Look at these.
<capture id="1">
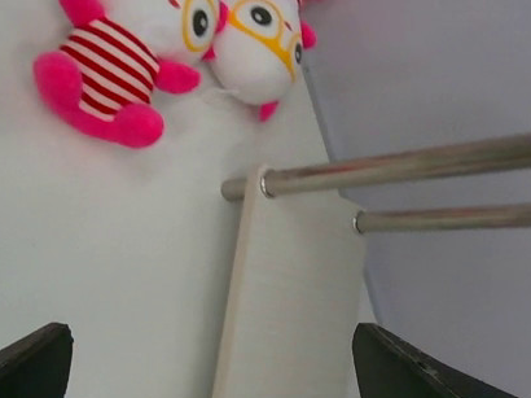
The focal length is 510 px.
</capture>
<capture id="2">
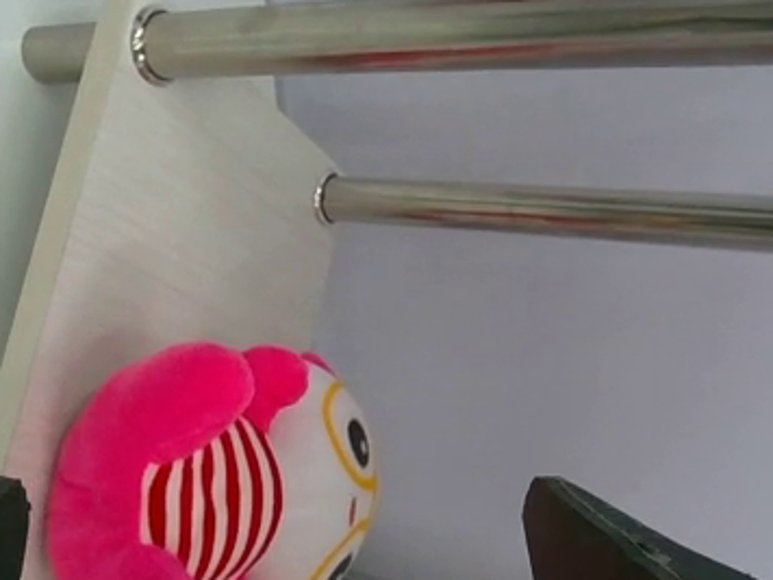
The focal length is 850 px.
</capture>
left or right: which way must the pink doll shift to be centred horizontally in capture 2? right
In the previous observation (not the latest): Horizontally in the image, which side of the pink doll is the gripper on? right
